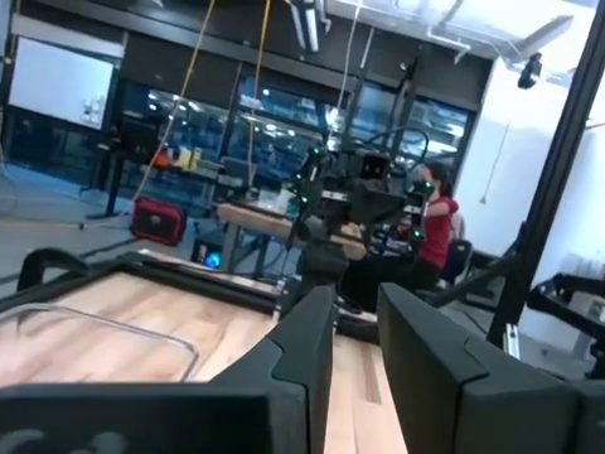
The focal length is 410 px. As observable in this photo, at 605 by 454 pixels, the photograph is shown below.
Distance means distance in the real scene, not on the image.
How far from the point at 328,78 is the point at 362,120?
577mm

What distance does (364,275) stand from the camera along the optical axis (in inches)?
91.72

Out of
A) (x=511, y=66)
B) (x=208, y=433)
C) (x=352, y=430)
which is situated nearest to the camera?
(x=208, y=433)

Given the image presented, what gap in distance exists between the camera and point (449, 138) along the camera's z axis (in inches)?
174.86

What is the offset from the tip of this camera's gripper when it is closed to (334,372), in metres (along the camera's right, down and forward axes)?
(0.034, 0.197, 0.497)

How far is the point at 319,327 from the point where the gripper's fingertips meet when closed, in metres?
0.033

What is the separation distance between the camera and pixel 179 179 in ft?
13.305

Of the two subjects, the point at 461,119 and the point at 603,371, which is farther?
the point at 461,119

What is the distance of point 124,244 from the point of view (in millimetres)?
3808

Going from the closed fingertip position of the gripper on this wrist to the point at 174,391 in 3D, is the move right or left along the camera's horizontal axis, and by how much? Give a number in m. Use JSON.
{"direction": "left", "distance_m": 0.025}

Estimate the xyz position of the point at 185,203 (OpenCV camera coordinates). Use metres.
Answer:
(-1.142, -0.228, 4.052)

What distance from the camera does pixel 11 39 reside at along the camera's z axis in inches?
169.65

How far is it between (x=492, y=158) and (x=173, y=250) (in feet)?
10.875

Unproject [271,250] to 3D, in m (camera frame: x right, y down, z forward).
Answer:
(-0.238, 0.182, 3.192)

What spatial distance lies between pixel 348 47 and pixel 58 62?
3008 millimetres

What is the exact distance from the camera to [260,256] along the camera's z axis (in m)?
3.123

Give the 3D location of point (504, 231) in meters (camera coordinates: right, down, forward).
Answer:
(2.125, 0.047, 4.198)

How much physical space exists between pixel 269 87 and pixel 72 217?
2399mm

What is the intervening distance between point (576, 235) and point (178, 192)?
3897 mm

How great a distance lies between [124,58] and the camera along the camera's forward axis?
4.503 meters

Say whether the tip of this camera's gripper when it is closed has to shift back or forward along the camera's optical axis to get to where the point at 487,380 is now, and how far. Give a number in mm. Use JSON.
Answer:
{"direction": "back", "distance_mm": 52}

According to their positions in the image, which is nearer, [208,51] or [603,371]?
[603,371]

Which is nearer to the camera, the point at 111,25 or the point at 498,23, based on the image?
the point at 498,23

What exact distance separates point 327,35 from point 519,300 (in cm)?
425.6

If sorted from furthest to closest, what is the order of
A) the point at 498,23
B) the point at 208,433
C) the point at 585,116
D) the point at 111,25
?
the point at 111,25 → the point at 498,23 → the point at 585,116 → the point at 208,433

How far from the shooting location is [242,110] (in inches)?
175.95

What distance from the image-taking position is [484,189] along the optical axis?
421.7 centimetres
